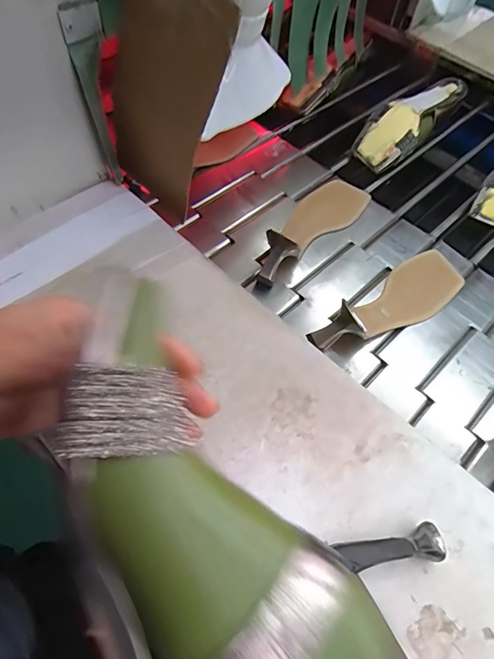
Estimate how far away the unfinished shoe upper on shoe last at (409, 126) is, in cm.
67.4
